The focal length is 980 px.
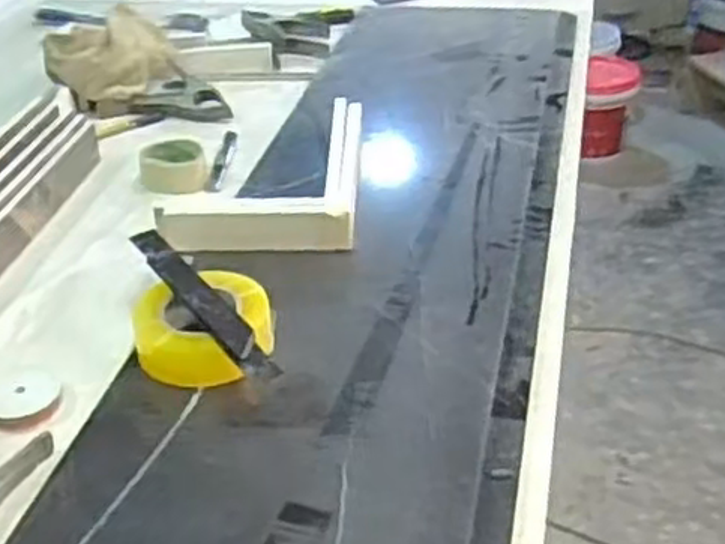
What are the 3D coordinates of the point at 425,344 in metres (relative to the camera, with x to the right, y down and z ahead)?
(0.062, 0.073, 0.981)

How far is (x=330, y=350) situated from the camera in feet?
3.190

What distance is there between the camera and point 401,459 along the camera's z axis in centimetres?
84.3

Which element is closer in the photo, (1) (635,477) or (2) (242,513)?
(2) (242,513)

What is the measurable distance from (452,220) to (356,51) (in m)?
0.586

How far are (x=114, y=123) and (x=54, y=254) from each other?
1.138 ft

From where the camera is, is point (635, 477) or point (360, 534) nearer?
point (360, 534)

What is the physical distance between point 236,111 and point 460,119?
33.2 cm

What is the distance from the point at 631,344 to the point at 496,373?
168.2 centimetres

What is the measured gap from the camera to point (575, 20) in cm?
174.5

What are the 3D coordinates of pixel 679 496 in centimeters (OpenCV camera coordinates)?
(64.7, 46.1, 204.9)

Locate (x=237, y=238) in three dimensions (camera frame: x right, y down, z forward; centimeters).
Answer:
(-14.3, -3.9, 111.4)

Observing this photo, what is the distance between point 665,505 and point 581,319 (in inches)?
27.63

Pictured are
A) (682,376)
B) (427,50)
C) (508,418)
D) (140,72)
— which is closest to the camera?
(508,418)

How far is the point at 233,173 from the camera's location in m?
1.300

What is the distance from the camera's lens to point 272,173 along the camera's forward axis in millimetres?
1286

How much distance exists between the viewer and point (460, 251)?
1.114 meters

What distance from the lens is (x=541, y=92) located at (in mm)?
1500

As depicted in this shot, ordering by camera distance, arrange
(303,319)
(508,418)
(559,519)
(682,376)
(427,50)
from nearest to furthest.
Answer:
(508,418), (303,319), (427,50), (559,519), (682,376)

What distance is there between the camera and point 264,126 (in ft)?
4.647

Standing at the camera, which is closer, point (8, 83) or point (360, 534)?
point (360, 534)

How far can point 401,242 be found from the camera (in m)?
1.135

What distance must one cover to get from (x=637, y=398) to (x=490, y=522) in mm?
1687
